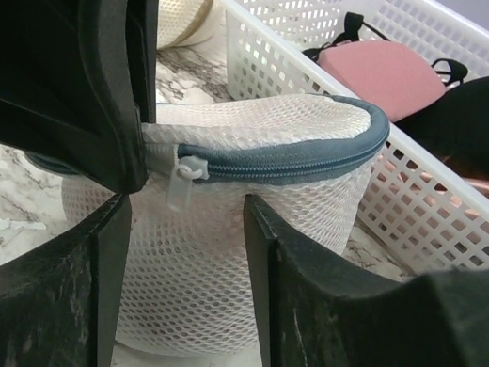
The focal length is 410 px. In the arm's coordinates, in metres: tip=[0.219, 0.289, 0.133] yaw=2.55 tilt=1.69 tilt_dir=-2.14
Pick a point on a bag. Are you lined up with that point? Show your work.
Bag: pixel (284, 148)
Where the gripper would land if lowered straight down: (184, 201)
Error right in the image: about 0.027 m
Error up in the image: about 0.001 m
Image right, in the arm's axes = (cos(yaw), sin(yaw)) = (cos(2.55), sin(2.55)) = (-0.830, 0.558)
Image up, in the arm's axes = (-sin(yaw), cos(yaw)) = (-0.558, -0.830)
Move = error right * image right + error up * image up = 0.027 * (-0.830, 0.558) + 0.001 * (-0.558, -0.830) = (-0.023, 0.014) m
New position = tip + move = (0.219, 0.289) + (-0.023, 0.014) = (0.196, 0.303) m
Distance to move = sqrt((-0.023)^2 + 0.014^2) = 0.027 m
Lined up (within 0.02 m)? 0.027 >= 0.02, so no
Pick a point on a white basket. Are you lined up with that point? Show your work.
White basket: pixel (287, 5)
Where the gripper would land if lowered straight down: (184, 201)
Error right in the image: about 0.107 m
Error up in the image: about 0.305 m
Image right, in the arm's axes = (cos(yaw), sin(yaw)) = (cos(2.55), sin(2.55)) = (-0.830, 0.558)
Image up, in the arm's axes = (-sin(yaw), cos(yaw)) = (-0.558, -0.830)
Move = error right * image right + error up * image up = 0.107 * (-0.830, 0.558) + 0.305 * (-0.558, -0.830) = (-0.259, -0.193) m
New position = tip + move = (0.219, 0.289) + (-0.259, -0.193) = (-0.040, 0.096) m
Distance to move = sqrt((-0.259)^2 + (-0.193)^2) = 0.323 m
Lined up (within 0.02 m)? 0.323 >= 0.02, so no
